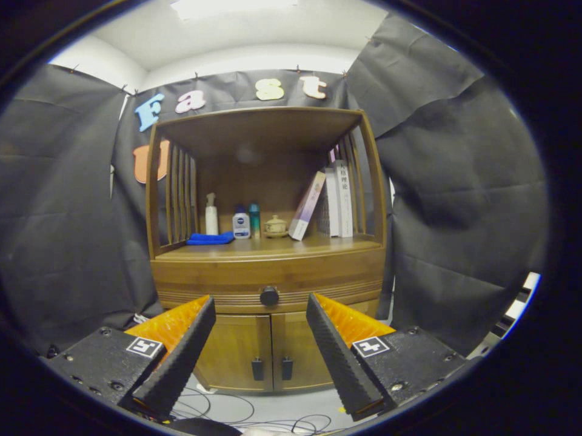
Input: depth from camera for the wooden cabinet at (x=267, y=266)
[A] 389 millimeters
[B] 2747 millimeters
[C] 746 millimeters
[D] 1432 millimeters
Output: [A] 389 millimeters
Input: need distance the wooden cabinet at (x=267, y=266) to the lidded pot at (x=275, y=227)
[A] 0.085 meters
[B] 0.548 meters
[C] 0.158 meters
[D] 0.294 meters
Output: [D] 0.294 meters
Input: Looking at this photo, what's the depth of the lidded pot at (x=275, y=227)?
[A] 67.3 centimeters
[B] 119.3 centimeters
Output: [A] 67.3 centimeters
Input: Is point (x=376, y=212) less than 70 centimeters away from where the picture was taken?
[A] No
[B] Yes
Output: [B] Yes
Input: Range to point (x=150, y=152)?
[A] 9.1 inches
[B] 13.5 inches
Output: [B] 13.5 inches
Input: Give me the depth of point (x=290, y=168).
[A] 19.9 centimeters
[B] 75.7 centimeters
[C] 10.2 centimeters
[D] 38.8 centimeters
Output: [B] 75.7 centimeters
